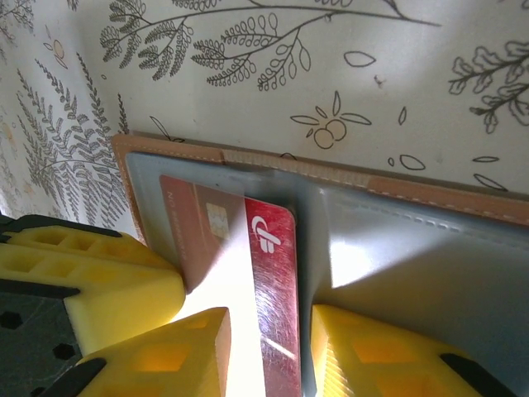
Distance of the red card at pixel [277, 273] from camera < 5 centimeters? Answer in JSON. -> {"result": false}
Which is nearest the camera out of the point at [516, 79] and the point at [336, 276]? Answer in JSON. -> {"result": "point at [516, 79]"}
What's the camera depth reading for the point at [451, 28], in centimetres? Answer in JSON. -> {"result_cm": 5.4}
